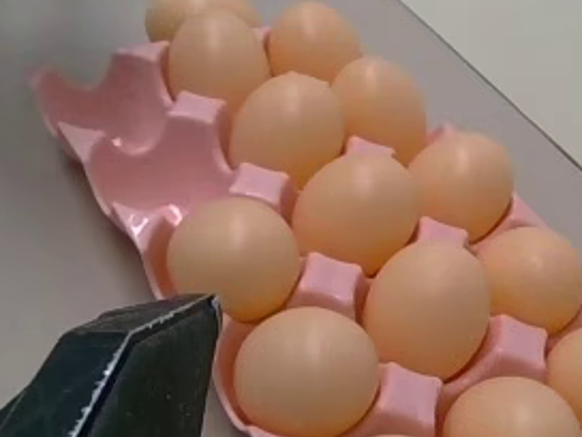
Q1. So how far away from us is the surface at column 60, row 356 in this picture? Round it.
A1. ~7 centimetres

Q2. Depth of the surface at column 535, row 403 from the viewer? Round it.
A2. ~23 centimetres

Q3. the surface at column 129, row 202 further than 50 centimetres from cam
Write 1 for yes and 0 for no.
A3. 0

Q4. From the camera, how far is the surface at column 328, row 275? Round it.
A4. ~27 centimetres

